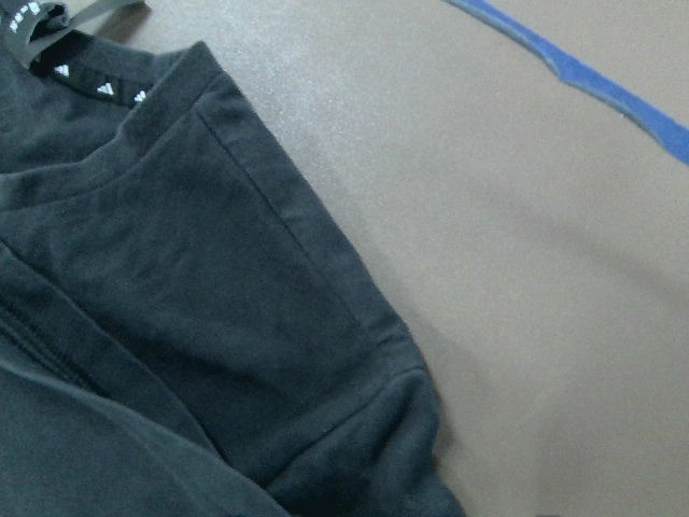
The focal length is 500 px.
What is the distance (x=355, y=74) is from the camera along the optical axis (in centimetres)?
18.7

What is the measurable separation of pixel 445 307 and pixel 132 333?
0.357 ft

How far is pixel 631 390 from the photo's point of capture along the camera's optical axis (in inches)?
5.87

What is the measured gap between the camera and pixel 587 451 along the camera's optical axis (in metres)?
0.15

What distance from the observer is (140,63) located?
198mm

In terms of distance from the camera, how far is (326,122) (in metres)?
0.19

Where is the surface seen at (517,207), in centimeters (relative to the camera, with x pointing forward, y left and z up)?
(16.6, -5.7, 1.7)

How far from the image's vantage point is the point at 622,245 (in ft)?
0.52

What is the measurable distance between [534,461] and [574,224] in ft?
0.25

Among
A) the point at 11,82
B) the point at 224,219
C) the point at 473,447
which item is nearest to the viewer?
the point at 473,447

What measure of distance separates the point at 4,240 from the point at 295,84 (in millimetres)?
123

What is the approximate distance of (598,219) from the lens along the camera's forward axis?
0.16m

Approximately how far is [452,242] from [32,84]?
0.18 m

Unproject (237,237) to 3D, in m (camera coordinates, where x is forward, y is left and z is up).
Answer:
(0.179, 0.039, 0.007)

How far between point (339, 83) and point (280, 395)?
0.379 feet

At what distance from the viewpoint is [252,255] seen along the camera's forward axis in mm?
177

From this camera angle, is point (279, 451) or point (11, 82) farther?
point (11, 82)

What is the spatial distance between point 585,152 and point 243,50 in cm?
13.4

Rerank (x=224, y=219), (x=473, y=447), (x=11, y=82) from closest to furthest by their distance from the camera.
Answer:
(x=473, y=447)
(x=224, y=219)
(x=11, y=82)

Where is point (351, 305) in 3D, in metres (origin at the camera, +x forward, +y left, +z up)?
(0.166, -0.002, -0.016)

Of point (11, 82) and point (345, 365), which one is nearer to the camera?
point (345, 365)

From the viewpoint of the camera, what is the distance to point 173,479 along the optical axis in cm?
15.5

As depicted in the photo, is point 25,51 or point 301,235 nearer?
point 301,235
